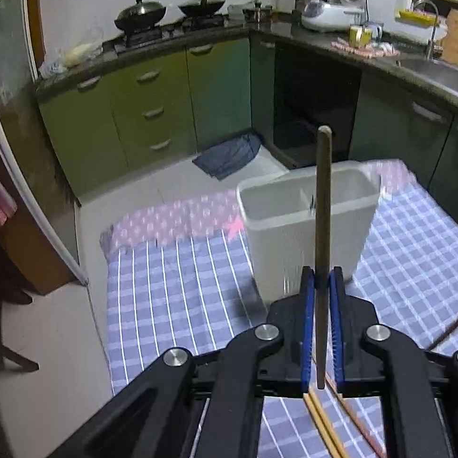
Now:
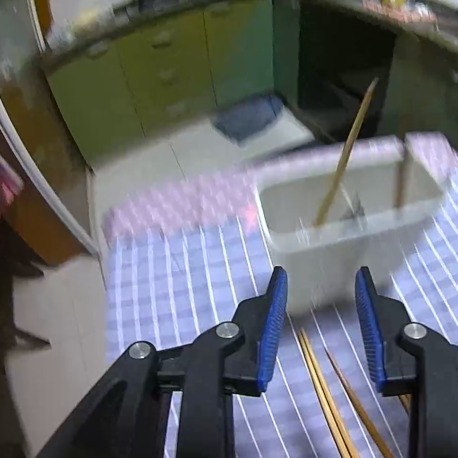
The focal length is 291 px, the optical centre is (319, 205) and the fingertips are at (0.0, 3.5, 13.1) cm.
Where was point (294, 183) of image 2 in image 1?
[275, 186]
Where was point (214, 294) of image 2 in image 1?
[205, 302]
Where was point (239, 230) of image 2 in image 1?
[223, 242]
